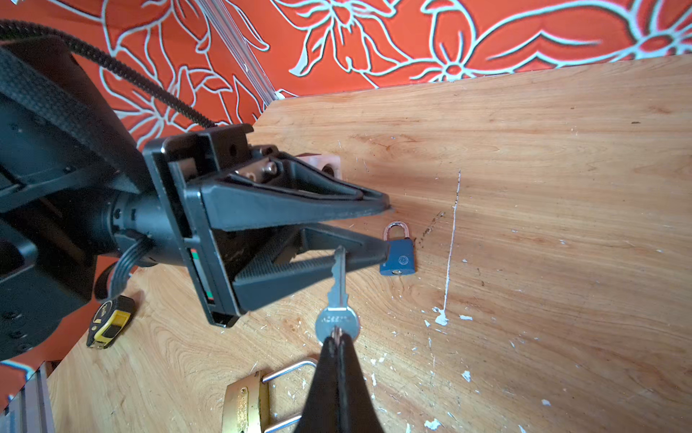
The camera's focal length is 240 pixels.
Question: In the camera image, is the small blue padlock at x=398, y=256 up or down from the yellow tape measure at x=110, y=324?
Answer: Up

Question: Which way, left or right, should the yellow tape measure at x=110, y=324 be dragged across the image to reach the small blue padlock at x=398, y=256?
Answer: Right

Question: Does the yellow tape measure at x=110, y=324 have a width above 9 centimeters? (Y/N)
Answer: N

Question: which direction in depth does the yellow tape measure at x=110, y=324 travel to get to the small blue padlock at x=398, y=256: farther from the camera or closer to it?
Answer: Closer

